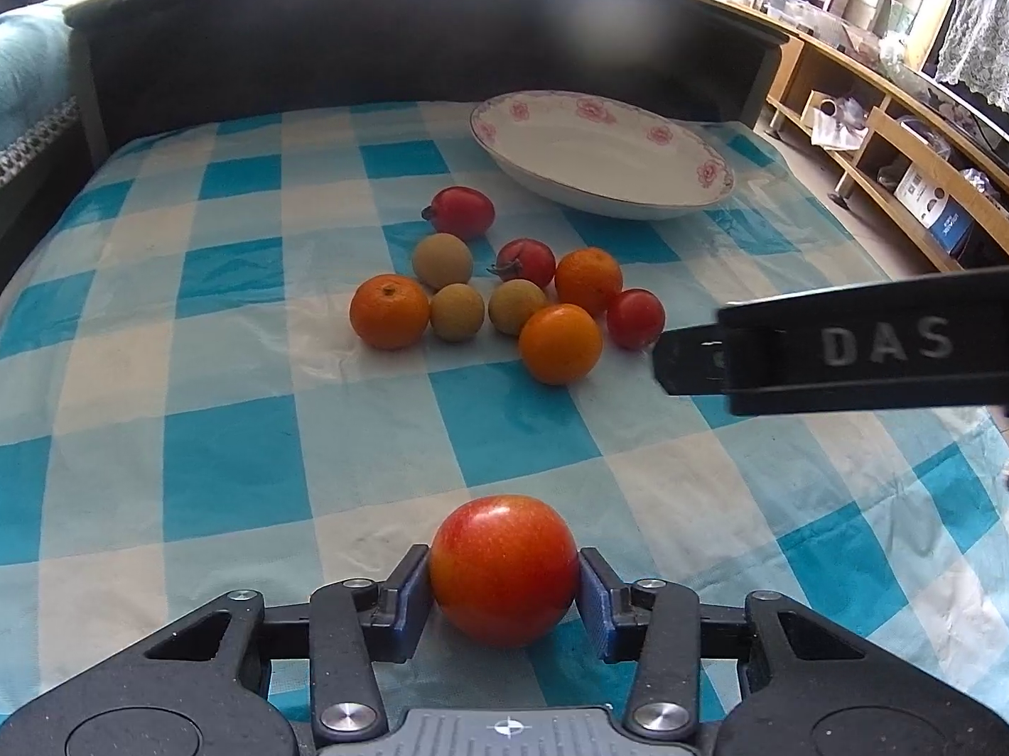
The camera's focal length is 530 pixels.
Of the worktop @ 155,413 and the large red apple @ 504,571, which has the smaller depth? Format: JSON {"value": "large red apple"}
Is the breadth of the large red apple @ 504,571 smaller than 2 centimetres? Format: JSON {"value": false}
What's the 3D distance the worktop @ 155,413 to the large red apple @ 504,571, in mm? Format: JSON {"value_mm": 159}
